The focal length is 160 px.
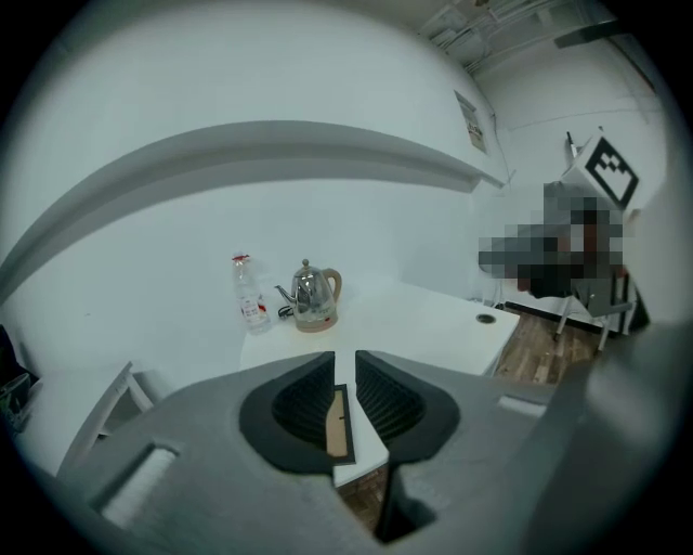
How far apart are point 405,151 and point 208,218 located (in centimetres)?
96.3

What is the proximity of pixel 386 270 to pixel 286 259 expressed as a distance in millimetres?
500

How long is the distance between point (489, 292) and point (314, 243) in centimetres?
199.5

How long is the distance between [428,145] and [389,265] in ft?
2.20

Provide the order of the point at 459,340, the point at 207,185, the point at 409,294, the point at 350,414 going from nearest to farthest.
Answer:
the point at 350,414 < the point at 459,340 < the point at 207,185 < the point at 409,294

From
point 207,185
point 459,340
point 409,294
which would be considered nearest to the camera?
point 459,340

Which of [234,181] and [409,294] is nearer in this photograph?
[234,181]

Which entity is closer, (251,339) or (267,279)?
(251,339)

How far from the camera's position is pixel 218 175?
1.524 feet

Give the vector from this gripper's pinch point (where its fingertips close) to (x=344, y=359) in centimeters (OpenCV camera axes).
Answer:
(-1.4, 15.8, 27.4)

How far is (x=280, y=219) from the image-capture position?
59.7cm

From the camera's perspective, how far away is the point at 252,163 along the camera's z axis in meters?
0.51

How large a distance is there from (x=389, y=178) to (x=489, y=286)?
1.70 metres

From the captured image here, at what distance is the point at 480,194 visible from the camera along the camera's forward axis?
1212 mm

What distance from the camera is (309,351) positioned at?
0.43 metres

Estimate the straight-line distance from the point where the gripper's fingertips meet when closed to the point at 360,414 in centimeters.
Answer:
22.8

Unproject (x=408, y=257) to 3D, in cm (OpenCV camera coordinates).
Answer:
(35.4, -10.3, 90.7)

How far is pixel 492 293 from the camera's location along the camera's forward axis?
1545 mm

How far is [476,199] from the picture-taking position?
1208mm

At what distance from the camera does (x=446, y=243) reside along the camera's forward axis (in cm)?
105.8

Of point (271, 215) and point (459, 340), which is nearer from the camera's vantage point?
point (459, 340)

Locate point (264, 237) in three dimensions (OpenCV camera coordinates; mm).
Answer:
(-317, -144, 582)

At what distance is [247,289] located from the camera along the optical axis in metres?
0.51

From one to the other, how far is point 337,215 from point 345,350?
1.783 ft

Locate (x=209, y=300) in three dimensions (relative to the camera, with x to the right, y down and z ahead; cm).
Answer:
(-53.1, 9.9, 51.7)

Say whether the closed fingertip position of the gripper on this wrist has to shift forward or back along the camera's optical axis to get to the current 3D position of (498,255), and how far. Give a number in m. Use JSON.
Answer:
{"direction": "forward", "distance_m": 0.021}

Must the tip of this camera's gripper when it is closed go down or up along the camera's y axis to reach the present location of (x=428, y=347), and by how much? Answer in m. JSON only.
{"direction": "down", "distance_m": 0.131}
